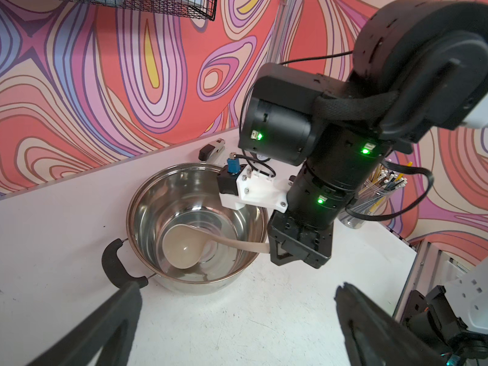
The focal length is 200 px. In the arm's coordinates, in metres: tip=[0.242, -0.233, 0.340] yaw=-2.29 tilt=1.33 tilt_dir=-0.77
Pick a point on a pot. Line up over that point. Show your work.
Pot: pixel (148, 202)
Going straight down, the gripper lands: below the image
Offset right in the image: about -0.140 m
Offset up in the image: about 0.245 m
Image right, in the arm's axes = (cos(yaw), sin(yaw)) = (cos(-2.29), sin(-2.29)) = (-0.659, -0.752)
Image up, in the arm's axes = (-sin(yaw), cos(yaw)) = (0.752, -0.659)
Move = offset right * image right + offset up * image up = -0.140 * (-0.659, -0.752) + 0.245 * (0.752, -0.659) = (0.276, -0.056) m
New position = tip + move = (0.242, -0.233) + (0.276, -0.056) = (0.518, -0.289) m
Length of the move = sqrt(0.276^2 + (-0.056)^2) = 0.282 m
Lined up to begin with (within 0.02 m)? 0.282 >= 0.02, so no
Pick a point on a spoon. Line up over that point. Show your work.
Spoon: pixel (181, 248)
Going straight down, the gripper lands: below the image
Offset right in the image: about -0.060 m
Offset up in the image: about 0.175 m
Image right, in the arm's axes = (cos(yaw), sin(yaw)) = (cos(-2.29), sin(-2.29)) = (-0.659, -0.752)
Image up, in the arm's axes = (-sin(yaw), cos(yaw)) = (0.752, -0.659)
Move = offset right * image right + offset up * image up = -0.060 * (-0.659, -0.752) + 0.175 * (0.752, -0.659) = (0.171, -0.070) m
New position = tip + move = (0.242, -0.233) + (0.171, -0.070) = (0.413, -0.303) m
Length of the move = sqrt(0.171^2 + (-0.070)^2) = 0.185 m
Lined up to begin with (within 0.02 m)? 0.185 >= 0.02, so no
